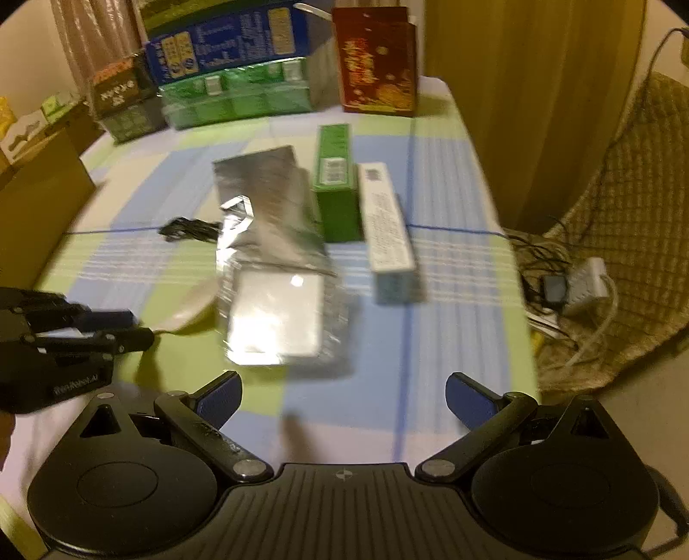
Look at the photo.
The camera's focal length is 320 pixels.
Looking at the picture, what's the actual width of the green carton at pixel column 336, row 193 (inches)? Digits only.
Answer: 1.2
